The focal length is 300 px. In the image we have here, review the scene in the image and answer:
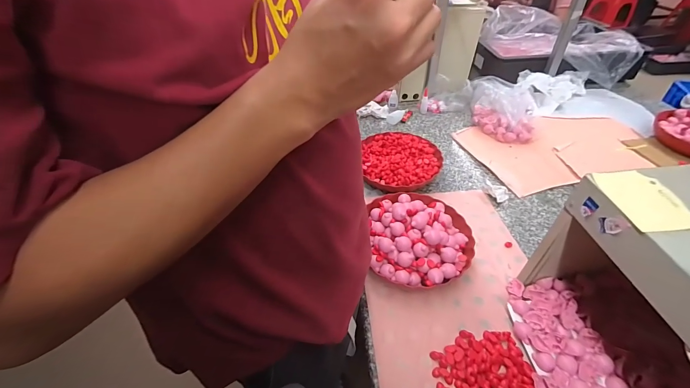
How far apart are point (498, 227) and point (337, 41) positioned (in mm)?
649

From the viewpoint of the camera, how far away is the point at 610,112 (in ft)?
3.325

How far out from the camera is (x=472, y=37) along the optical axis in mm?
1058

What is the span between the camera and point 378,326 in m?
0.539

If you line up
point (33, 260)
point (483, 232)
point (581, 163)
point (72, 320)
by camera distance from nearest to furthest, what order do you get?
point (33, 260)
point (72, 320)
point (483, 232)
point (581, 163)

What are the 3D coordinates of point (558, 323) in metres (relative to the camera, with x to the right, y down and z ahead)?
(0.357, 0.217, 0.501)

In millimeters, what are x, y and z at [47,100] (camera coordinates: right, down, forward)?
(-164, -52, 166)

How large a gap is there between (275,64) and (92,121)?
0.391 feet

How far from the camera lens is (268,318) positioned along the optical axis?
0.353m

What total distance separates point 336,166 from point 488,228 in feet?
1.740

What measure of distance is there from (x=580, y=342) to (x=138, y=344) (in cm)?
70.8

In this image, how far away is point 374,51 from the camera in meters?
0.191

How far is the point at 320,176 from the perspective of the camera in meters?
0.302

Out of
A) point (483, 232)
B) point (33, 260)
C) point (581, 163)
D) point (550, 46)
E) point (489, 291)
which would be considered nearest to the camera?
point (33, 260)

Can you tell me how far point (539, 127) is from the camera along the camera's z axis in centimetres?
95.1

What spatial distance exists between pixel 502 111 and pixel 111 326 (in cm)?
106.3

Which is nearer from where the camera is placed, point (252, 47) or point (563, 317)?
point (252, 47)

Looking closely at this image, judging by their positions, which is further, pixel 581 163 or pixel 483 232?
pixel 581 163

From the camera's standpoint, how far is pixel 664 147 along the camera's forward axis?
896mm

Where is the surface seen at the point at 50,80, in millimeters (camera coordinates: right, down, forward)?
(-161, -62, 164)

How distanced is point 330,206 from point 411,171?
1.534 ft

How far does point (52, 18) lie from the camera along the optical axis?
0.468 ft

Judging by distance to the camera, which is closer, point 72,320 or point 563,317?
point 72,320
